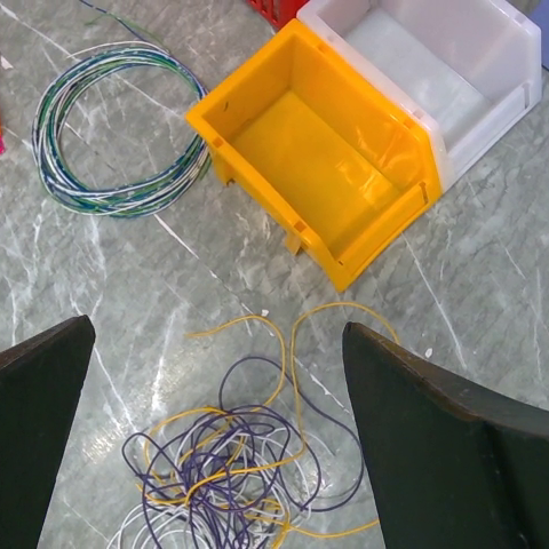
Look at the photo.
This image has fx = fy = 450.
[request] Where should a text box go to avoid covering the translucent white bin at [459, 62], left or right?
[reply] Left
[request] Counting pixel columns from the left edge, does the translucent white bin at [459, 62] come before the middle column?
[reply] No
